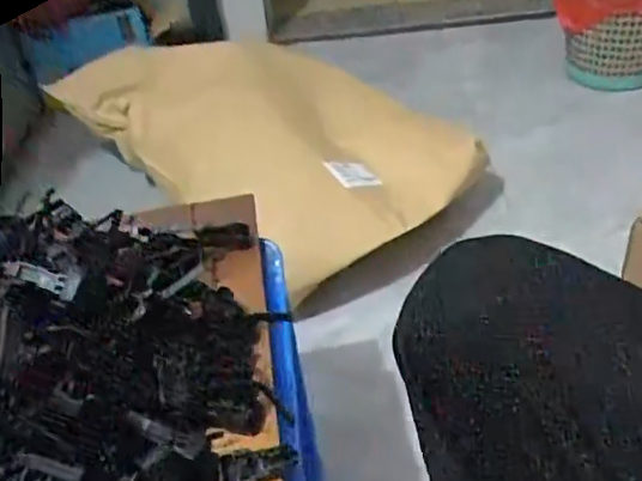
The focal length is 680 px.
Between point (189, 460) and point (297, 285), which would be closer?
point (189, 460)

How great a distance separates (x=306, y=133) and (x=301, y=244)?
0.177 metres

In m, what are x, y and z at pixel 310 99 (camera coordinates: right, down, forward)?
(-0.016, -0.217, 1.054)

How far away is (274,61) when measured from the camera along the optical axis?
1.179m

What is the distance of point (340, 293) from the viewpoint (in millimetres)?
971

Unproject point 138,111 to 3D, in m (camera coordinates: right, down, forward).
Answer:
(-0.304, -0.214, 1.139)

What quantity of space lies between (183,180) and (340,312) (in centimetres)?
33.1

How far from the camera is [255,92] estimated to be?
105.8 centimetres

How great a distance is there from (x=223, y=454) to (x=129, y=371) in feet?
0.255

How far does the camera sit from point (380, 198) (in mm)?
1005

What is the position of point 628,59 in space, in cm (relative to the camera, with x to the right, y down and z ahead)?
(59.1, -34.9, 131.5)

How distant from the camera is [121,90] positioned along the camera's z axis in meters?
1.139

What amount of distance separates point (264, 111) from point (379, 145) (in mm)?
182

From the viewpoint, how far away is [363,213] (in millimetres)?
993

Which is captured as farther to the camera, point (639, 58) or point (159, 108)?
point (639, 58)

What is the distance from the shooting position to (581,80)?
1.374 meters

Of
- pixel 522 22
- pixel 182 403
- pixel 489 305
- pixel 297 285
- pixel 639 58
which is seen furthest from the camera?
pixel 522 22

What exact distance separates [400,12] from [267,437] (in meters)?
1.331

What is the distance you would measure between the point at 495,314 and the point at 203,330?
0.200m

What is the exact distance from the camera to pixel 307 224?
97.8 cm

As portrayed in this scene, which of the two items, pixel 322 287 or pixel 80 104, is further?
pixel 80 104

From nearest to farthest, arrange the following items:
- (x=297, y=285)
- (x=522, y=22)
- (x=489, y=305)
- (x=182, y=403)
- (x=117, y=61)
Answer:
(x=489, y=305), (x=182, y=403), (x=297, y=285), (x=117, y=61), (x=522, y=22)

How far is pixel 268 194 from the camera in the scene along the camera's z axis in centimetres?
99.1
